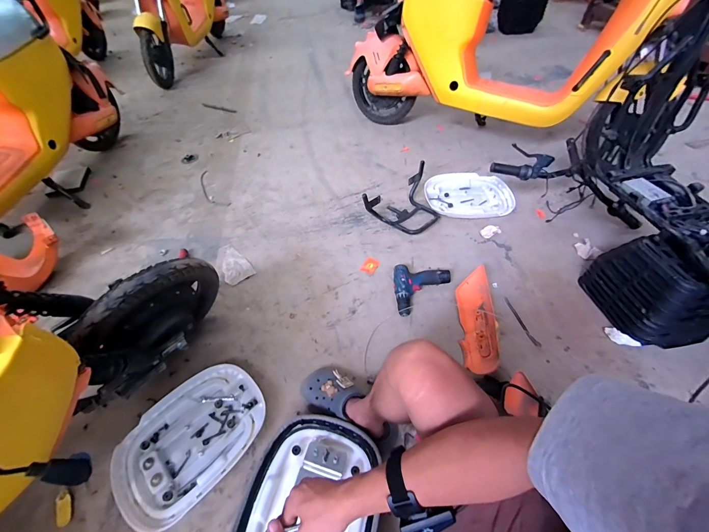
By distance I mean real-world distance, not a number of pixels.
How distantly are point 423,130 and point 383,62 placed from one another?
391 mm

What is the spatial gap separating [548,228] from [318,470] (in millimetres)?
1132

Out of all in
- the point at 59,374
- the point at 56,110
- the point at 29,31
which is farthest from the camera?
the point at 56,110

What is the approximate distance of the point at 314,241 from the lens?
3.868 feet

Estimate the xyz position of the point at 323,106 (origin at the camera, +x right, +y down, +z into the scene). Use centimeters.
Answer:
(-19.1, -97.0, 183.9)

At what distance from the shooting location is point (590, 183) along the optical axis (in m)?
1.068

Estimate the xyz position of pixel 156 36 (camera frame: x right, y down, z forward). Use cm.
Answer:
(-124.7, -144.3, 190.1)

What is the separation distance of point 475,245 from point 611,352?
50.7 centimetres

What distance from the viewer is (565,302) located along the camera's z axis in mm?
975

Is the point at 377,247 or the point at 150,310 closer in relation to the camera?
the point at 150,310

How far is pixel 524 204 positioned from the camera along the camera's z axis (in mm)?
1249

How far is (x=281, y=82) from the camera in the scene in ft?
6.718

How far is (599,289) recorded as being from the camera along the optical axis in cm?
93.2

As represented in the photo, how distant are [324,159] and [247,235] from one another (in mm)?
559

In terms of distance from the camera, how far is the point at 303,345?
0.912 m

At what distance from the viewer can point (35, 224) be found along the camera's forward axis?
1065 millimetres

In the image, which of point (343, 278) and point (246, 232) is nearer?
point (343, 278)

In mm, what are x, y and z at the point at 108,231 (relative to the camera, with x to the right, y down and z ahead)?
(-1018, -145, 1250)

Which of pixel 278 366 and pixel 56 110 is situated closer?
pixel 278 366

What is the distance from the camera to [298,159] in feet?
4.956

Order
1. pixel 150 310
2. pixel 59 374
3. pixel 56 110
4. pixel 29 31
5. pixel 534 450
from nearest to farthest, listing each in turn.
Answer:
pixel 534 450 → pixel 59 374 → pixel 150 310 → pixel 29 31 → pixel 56 110

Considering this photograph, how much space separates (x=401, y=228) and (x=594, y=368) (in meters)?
0.730

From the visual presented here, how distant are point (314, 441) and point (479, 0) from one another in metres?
1.576
